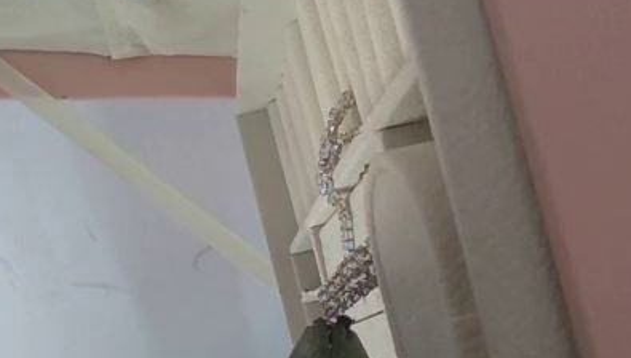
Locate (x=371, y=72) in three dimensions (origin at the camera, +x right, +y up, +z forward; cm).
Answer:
(1.2, 2.2, 14.9)

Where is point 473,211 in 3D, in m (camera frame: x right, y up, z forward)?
(0.016, -0.003, 0.069)

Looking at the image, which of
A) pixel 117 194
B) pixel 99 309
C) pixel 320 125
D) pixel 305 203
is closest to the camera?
pixel 320 125

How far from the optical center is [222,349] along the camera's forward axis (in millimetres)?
674

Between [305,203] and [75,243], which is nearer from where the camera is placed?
[305,203]

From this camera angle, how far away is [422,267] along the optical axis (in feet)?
0.280

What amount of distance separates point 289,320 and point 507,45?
0.226m

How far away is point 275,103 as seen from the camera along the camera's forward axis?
0.932 feet

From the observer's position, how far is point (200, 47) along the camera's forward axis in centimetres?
29.1

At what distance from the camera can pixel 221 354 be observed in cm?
67.6

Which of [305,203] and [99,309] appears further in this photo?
[99,309]

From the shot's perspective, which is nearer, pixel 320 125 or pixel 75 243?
pixel 320 125

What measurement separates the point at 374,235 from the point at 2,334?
0.582m

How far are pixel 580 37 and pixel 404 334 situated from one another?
0.049m

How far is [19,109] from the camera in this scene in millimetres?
511

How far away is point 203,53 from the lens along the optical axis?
29.6cm

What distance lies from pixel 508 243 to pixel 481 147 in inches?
0.40

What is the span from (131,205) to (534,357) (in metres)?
0.535

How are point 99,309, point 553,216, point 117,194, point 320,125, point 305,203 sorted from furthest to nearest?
1. point 99,309
2. point 117,194
3. point 305,203
4. point 320,125
5. point 553,216

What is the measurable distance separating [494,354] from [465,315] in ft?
0.038

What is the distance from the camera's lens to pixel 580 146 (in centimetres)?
6.9

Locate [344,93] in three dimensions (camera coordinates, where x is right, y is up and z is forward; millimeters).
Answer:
(7, 20, 171)

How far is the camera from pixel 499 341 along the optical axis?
6.7 cm
